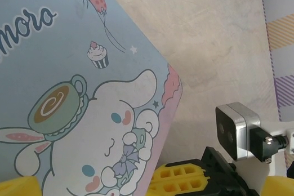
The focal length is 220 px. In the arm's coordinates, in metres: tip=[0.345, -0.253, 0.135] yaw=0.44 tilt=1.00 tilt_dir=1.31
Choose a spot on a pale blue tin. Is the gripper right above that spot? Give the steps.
Pale blue tin: pixel (74, 82)
Spot straight below the gripper: (97, 181)
Error right in the picture ~ -0.020 m
Error up in the picture ~ 0.051 m
Picture right, in the arm's axes = (cos(yaw), sin(yaw)) = (cos(0.44), sin(0.44)) = (0.905, 0.426)
Picture up, in the arm's axes = (-sin(yaw), cos(yaw)) = (-0.426, 0.905)
Move = error right * picture right + error up * picture up = -0.020 * (0.905, 0.426) + 0.051 * (-0.426, 0.905) = (-0.040, 0.038) m
Target = tip + move = (0.345, -0.253) + (-0.040, 0.038) = (0.305, -0.215) m
Distance to move = sqrt((-0.040)**2 + 0.038**2) = 0.055 m
Lined up (within 0.02 m)? 0.055 >= 0.02, so no
